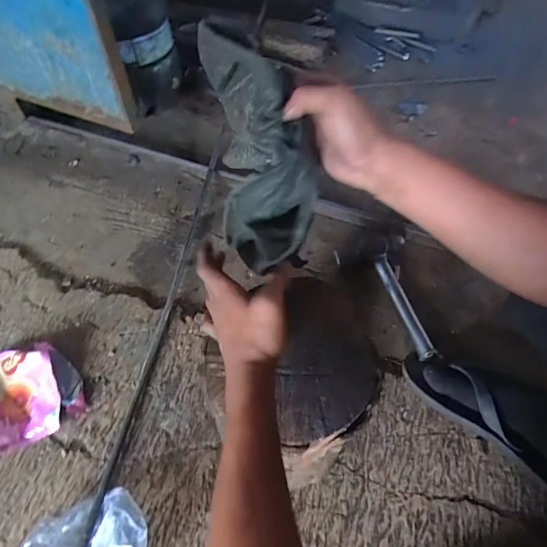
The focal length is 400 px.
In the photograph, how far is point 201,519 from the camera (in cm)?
53.0

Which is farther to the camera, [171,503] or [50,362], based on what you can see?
[50,362]

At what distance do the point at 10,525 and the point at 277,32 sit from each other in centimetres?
124.0

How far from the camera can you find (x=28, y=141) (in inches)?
41.14

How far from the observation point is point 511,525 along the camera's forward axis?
1.663 ft

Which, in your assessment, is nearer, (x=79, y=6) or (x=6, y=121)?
(x=79, y=6)

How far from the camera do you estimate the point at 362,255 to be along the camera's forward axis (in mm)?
723

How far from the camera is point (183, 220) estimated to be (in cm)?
81.6

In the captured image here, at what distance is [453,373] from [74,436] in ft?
1.84

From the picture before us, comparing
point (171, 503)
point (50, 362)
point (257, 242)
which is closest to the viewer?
point (257, 242)

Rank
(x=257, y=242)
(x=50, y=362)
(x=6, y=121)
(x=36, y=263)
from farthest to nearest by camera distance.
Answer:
(x=6, y=121) > (x=36, y=263) > (x=50, y=362) > (x=257, y=242)

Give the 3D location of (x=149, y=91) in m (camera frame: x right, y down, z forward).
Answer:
(-0.303, -0.446, 0.977)

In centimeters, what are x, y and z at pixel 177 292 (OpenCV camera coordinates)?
(-17.6, 3.5, 73.4)

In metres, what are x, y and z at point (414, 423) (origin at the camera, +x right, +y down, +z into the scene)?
(0.206, 0.218, 0.583)

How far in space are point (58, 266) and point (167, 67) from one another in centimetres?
55.9

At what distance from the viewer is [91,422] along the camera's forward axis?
59.8 centimetres

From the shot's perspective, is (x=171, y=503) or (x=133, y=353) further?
(x=133, y=353)

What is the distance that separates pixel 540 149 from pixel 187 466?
100.8cm

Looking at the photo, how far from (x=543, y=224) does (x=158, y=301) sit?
0.59 m

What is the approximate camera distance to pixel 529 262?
1.094 ft

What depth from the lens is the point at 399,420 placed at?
1.921 ft

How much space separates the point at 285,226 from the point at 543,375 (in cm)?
41.0

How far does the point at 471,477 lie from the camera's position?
541 mm
